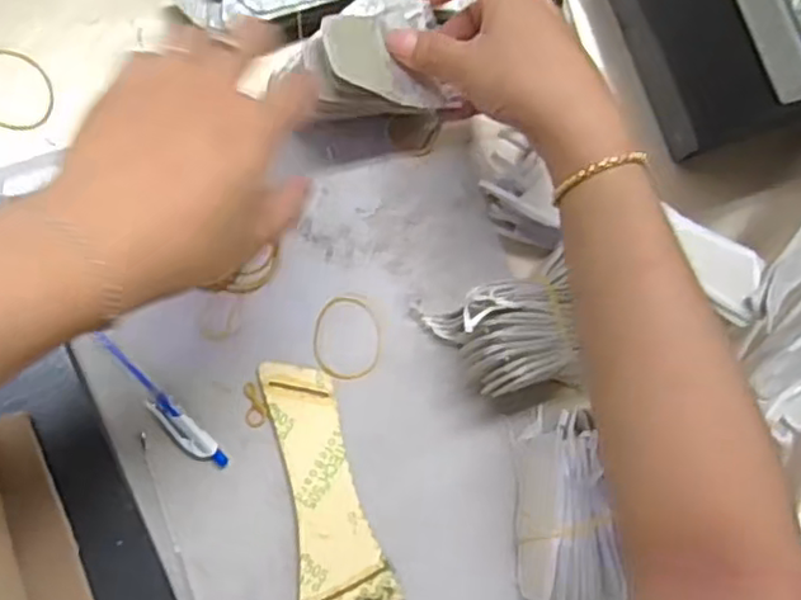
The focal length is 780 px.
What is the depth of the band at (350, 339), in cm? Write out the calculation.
Opposite edges: (347, 295), (347, 383)
Actual span ≈ 5.2 cm
Span in the image = 383 - 295 = 88 px
Depth = focal length * actual span / span in the image = 780 * 5.2 / 88 = 46.1 cm
